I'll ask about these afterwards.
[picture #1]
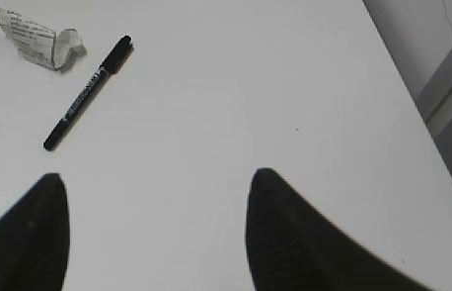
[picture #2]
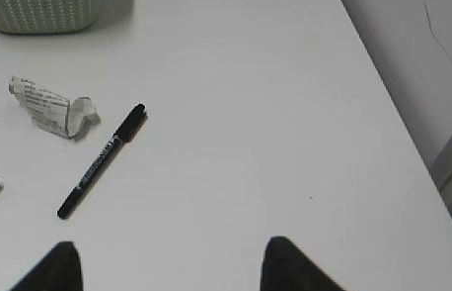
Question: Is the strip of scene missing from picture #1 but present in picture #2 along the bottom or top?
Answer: top

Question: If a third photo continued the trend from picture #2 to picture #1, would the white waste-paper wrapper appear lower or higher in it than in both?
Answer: higher

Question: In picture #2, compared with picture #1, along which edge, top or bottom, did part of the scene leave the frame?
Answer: bottom

